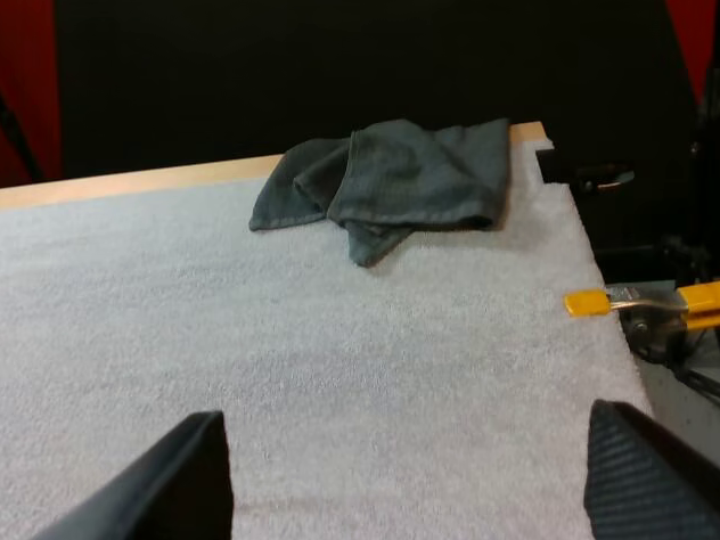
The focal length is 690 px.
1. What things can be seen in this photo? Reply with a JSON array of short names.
["dark grey cloth", "white fabric-covered table", "clamp with yellow tips", "black clamp", "gripper fingers", "black backdrop", "red backdrop"]
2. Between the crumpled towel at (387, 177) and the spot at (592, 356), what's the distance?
about 28.6 cm
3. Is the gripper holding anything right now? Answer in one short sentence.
No, the gripper's fingers are apart with nothing held between them.
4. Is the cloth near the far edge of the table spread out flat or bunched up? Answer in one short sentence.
It is bunched up, with loose folds.
